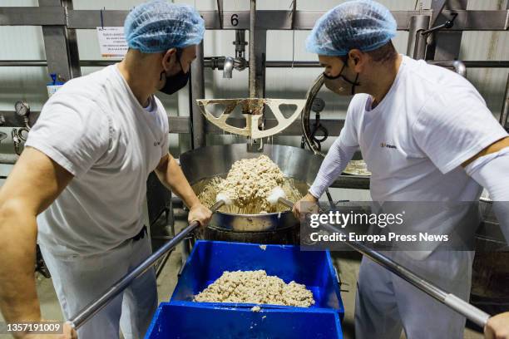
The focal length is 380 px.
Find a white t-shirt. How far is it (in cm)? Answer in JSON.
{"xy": [418, 145], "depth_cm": 119.6}
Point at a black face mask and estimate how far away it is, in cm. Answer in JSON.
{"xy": [175, 79], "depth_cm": 129.7}
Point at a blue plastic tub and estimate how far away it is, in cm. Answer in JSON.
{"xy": [255, 260], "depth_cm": 167.8}
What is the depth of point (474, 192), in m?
1.254
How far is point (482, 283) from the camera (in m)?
1.965
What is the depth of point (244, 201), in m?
1.800
